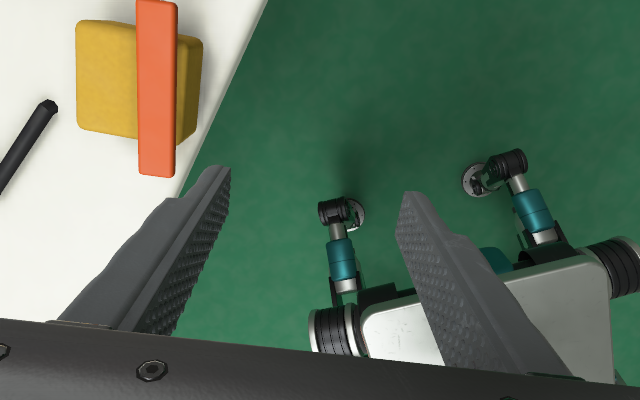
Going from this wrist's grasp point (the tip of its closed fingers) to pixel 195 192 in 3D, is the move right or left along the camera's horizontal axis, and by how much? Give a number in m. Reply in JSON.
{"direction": "left", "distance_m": 0.045}

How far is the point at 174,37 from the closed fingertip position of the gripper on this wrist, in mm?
208

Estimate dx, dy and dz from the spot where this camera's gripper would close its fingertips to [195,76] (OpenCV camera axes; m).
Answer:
(-0.107, -0.110, 0.177)

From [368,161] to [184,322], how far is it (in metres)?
0.783

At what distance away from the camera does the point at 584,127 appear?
1.168 meters

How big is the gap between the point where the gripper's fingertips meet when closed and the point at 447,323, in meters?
0.094

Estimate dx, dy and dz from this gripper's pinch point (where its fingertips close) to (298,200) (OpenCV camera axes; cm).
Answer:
(-5.9, 0.0, 104.4)

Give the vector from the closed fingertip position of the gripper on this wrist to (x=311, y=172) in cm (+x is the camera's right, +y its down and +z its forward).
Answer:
(-2.1, -7.8, 101.3)

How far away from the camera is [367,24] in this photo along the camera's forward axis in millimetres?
1081

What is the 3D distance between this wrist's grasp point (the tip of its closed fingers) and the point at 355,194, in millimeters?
1041

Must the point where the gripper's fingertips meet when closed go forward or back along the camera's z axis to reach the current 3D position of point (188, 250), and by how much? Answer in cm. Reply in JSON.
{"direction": "back", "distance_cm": 7.7}

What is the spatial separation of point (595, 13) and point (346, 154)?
695mm

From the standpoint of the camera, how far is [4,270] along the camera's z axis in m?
0.491

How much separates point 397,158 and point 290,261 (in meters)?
0.442

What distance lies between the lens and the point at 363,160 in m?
1.207

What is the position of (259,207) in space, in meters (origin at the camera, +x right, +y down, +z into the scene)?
(-0.174, 0.022, 1.261)

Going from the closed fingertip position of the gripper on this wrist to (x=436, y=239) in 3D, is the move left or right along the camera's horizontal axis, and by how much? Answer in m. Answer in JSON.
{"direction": "right", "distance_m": 0.044}

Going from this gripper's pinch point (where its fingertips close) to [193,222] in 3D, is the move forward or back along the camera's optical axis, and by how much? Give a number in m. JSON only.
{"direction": "back", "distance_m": 0.065}

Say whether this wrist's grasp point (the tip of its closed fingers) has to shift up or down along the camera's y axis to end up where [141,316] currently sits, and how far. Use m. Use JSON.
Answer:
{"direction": "down", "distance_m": 0.025}

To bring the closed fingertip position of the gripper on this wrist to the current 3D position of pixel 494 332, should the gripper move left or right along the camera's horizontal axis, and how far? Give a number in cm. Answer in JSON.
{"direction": "right", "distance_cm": 4.6}
